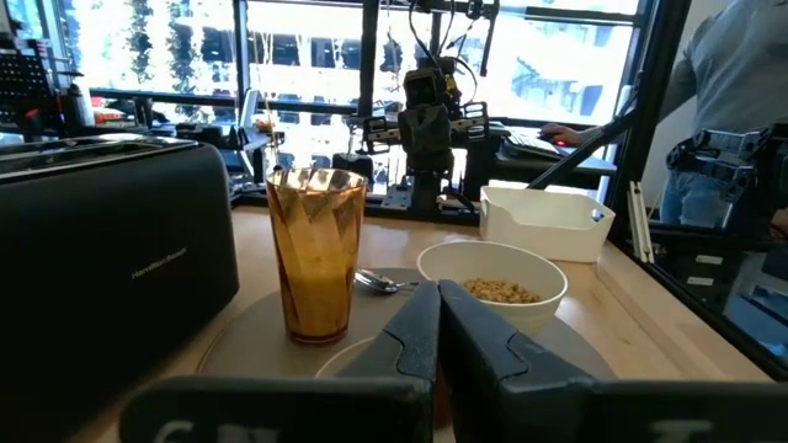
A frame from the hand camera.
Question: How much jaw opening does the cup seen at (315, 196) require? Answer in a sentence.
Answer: For the cup seen at (315, 196), the width is 7.1 centimetres.

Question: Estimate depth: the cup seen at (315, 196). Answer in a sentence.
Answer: The estimated depth of the cup seen at (315, 196) from the camera is 32.8 centimetres.

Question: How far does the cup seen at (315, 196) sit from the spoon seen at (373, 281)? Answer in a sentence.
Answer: The 3D distance between the spoon seen at (373, 281) and the cup seen at (315, 196) comes to 20.5 centimetres.

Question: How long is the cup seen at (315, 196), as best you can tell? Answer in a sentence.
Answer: The span of the cup seen at (315, 196) along its longest direction is 16.9 centimetres.

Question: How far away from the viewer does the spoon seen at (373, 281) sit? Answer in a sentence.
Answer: From where the picture was taken, the spoon seen at (373, 281) is about 50.6 centimetres away.

